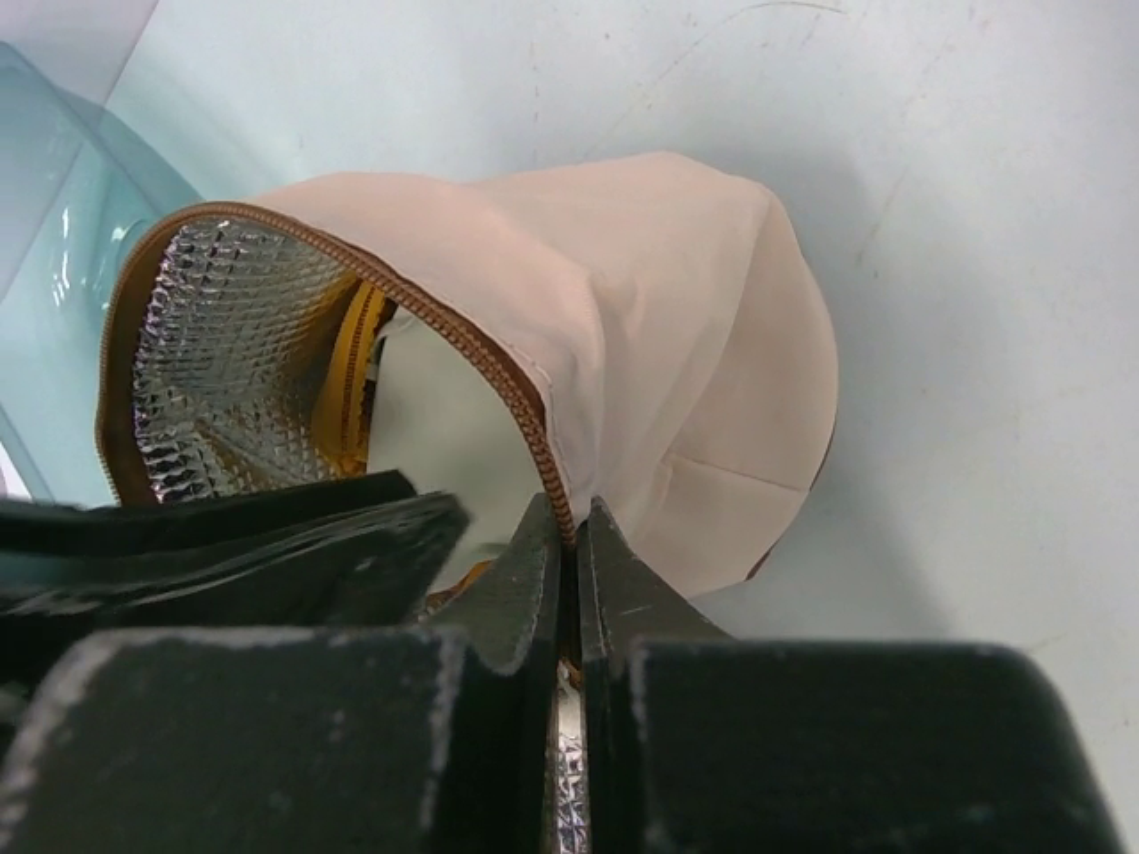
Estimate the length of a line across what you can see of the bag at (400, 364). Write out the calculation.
True size: about 21.0 cm
Edges: (103, 354), (836, 380)
Size in pixels = sqrt((836 - 103)^2 + (380 - 354)^2) = 733 px
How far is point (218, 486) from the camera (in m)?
0.191
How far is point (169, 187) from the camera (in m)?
0.440
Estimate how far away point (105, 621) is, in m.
0.121
